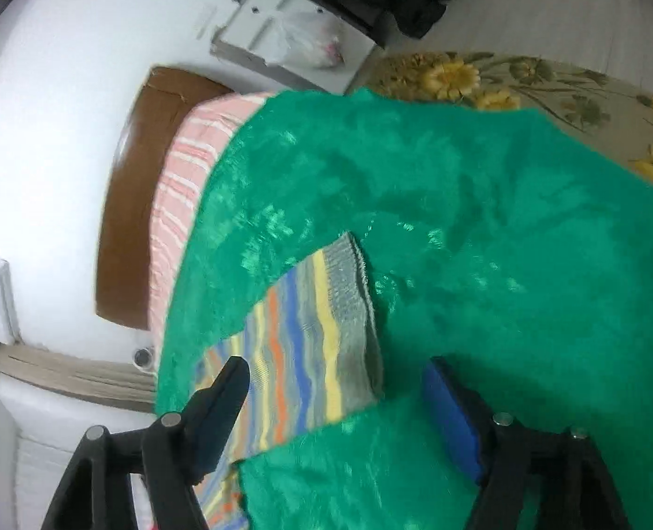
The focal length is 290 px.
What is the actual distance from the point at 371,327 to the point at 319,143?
236mm

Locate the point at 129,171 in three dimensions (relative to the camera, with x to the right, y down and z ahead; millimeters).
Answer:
(-1160, -572, 1343)

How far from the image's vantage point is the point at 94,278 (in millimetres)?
1598

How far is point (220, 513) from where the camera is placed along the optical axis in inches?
9.72

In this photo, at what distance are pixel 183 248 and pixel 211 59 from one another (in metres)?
1.128

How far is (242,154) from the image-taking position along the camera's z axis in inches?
22.98

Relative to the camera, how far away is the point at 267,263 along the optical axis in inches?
10.82

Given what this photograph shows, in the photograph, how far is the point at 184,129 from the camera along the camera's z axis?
1.184 metres

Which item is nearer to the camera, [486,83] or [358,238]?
[358,238]

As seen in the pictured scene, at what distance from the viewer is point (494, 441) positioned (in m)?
0.057

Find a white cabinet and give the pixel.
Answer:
(249,30)

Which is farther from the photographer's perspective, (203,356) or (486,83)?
(486,83)

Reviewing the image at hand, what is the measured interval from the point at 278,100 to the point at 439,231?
0.655 m

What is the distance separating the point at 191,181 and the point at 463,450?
1.361 metres

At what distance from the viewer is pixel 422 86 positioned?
0.880 metres

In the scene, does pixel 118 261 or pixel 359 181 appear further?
pixel 118 261

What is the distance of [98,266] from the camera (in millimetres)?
1539

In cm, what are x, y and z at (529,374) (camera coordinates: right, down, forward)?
(7.7, 4.0, 8.3)
